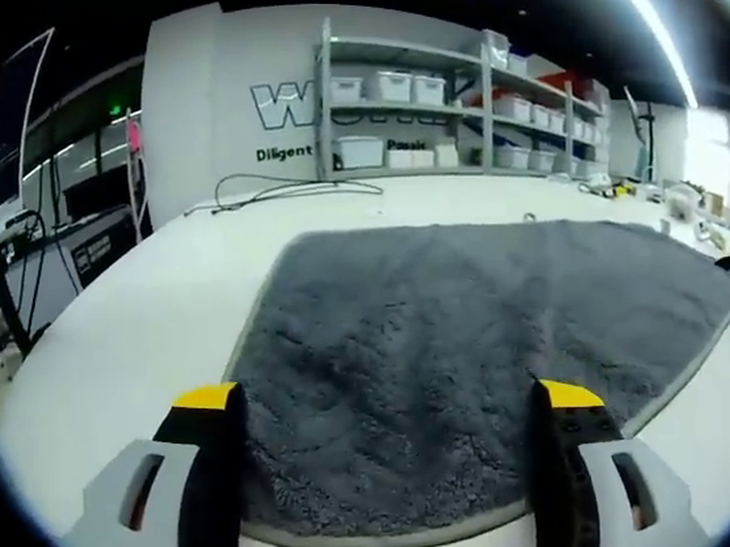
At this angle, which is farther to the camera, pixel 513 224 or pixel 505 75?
pixel 505 75

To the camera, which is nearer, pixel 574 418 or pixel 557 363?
pixel 574 418

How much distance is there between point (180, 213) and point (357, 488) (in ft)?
8.77

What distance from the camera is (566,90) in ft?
7.37

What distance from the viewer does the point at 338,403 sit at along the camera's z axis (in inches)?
4.52

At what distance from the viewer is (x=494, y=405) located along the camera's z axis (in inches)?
4.09

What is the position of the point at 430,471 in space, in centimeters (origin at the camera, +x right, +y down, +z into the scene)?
(2.2, 7.2, 8.0)

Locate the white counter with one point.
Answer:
(133, 333)

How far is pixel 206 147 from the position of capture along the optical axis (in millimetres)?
1964

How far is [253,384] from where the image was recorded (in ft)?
0.41

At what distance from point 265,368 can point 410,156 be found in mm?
2577

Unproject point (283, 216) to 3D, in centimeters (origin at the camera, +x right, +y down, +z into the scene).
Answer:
(-15.0, -10.3, 49.0)

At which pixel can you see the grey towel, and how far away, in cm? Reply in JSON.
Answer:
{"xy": [486, 333], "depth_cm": 15.2}

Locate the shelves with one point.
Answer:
[460,97]

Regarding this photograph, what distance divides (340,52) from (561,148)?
11.274ft

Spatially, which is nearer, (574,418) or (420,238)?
(574,418)

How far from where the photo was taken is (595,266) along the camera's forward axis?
0.22m

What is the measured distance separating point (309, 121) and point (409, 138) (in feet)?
3.45

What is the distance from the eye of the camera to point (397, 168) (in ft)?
7.61

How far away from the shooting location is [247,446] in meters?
0.09
